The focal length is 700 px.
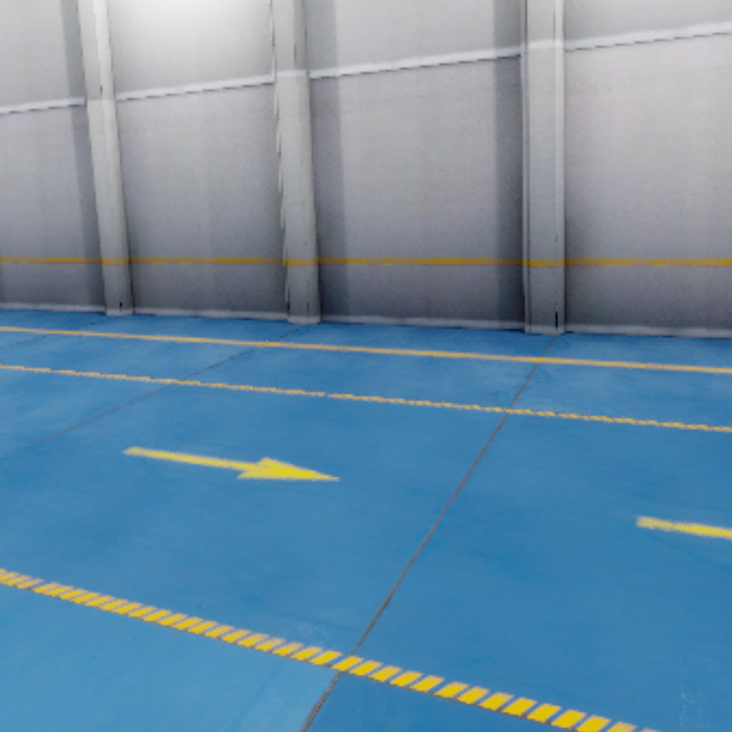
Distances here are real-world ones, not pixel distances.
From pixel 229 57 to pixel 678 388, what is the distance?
866 cm

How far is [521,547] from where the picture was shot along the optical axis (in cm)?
449

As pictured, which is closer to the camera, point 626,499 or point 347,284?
point 626,499

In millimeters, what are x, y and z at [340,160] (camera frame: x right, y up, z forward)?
(-409, 3360, 10926)

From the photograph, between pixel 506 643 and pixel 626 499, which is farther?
pixel 626 499

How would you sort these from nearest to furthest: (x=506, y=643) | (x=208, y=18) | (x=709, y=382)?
(x=506, y=643)
(x=709, y=382)
(x=208, y=18)

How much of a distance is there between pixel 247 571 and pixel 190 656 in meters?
0.77

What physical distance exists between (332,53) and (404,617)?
30.1 feet

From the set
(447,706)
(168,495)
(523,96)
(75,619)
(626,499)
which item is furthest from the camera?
(523,96)

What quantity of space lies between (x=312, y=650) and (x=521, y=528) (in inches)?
67.5

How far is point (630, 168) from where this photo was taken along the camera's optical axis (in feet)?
30.7

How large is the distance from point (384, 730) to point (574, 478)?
9.29ft

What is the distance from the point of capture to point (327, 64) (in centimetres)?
1059

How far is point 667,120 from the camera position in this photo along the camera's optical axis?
355 inches

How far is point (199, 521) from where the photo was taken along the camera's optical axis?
500 centimetres

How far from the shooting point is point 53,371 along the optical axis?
926cm

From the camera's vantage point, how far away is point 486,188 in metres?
10.2

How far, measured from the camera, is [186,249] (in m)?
12.5

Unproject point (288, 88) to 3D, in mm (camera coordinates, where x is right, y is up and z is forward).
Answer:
(-1246, 4484, 10707)

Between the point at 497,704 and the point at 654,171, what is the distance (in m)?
8.02

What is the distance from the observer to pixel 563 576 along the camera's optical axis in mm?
4177

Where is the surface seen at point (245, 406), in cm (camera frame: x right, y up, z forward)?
(-128, -38, 747)

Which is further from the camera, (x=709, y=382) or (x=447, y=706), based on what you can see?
(x=709, y=382)
